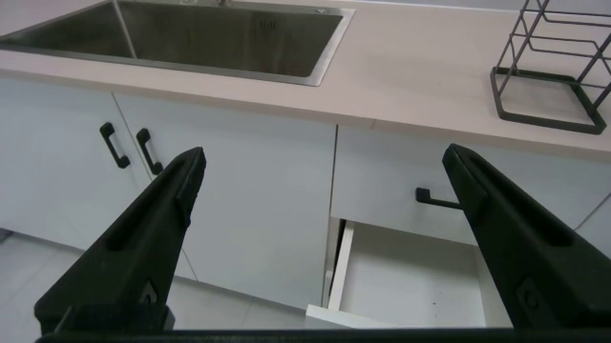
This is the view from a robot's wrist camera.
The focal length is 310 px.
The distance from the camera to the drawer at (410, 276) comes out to seventy centimetres.
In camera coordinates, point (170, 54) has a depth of ninety-five centimetres.
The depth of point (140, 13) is ninety centimetres.
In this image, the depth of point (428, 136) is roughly forty-one centimetres.
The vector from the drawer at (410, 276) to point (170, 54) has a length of ninety-two centimetres.
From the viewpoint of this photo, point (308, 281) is seventy-eight centimetres away.
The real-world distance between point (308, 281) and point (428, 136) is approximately fifty-one centimetres.
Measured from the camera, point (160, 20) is eighty-nine centimetres away.
